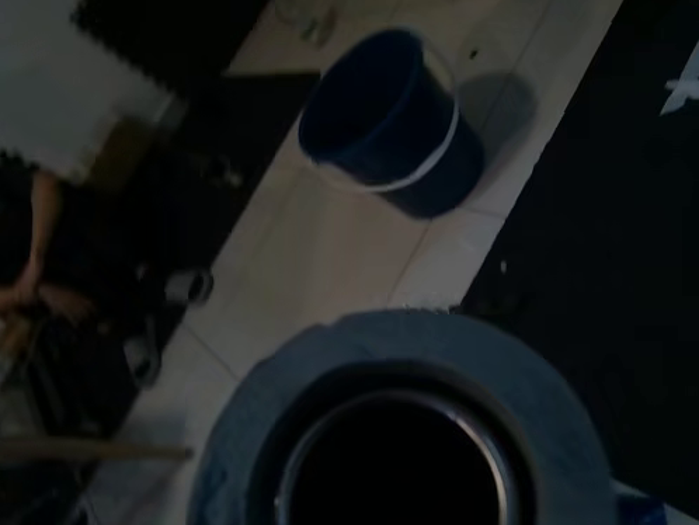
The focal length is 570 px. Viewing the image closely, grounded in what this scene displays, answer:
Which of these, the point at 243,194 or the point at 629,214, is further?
the point at 243,194

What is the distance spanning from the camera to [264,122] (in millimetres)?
1619

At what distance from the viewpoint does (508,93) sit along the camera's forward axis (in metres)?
1.020

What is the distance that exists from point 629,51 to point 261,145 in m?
0.973

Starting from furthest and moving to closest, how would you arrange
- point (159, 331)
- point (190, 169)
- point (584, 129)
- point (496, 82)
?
point (190, 169)
point (159, 331)
point (496, 82)
point (584, 129)

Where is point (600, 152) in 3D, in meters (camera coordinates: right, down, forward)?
(0.370, -0.162, 0.827)

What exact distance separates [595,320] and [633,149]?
0.261m

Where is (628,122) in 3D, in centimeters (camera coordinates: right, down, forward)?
(40.7, -20.4, 81.7)

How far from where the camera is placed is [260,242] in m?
1.355

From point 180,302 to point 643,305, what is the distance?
1106 millimetres

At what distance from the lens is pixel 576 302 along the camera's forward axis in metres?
0.747

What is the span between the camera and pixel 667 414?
2.011 feet

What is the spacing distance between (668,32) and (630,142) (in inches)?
7.66

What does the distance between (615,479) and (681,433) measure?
8.7cm

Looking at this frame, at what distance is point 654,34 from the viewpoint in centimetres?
85.4

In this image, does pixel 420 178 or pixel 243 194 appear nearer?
pixel 420 178

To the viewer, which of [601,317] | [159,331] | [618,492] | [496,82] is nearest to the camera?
[618,492]

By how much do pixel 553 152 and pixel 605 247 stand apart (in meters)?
0.206

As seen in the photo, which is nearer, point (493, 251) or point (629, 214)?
point (629, 214)

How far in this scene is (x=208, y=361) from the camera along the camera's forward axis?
1.287 meters

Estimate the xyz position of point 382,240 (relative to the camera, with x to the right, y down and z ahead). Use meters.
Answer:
(0.062, -0.040, 1.073)

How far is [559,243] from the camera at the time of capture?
805 millimetres

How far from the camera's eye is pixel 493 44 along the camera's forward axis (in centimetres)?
110.5
